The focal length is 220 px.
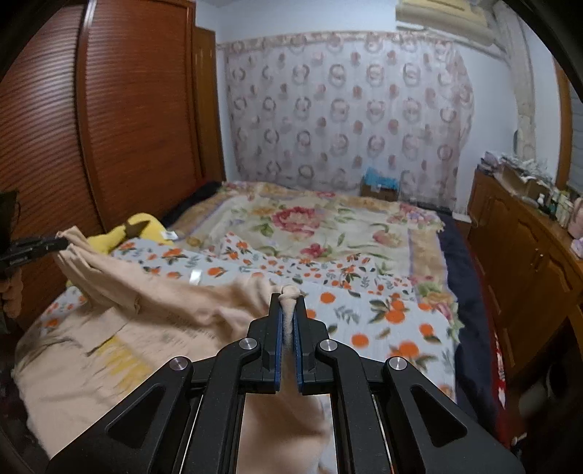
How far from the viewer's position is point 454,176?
147.7cm

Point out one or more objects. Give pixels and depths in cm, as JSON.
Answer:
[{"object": "oranges", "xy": [383, 317], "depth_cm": 26.7}]

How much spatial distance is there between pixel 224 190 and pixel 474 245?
202.0cm

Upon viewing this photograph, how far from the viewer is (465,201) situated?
61.10 inches

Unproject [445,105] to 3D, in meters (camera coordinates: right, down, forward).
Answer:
(1.306, -1.117, 1.230)

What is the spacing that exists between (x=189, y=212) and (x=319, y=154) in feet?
4.31

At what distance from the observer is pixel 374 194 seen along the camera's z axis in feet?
5.45

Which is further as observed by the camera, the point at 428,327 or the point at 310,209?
the point at 310,209

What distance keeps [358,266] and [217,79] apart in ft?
7.34

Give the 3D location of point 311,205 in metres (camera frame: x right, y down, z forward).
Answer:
(0.149, -0.208, 1.257)

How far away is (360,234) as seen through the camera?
979 millimetres

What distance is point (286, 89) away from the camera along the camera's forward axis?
5.558 feet

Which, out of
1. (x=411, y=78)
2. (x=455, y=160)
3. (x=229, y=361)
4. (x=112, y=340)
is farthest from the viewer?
(x=455, y=160)

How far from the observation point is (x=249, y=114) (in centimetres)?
193.4

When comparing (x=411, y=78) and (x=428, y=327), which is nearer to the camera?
(x=428, y=327)

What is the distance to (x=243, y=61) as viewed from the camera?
1637 millimetres

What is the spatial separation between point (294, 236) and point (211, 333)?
2.469 ft

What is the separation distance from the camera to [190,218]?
41.89 inches
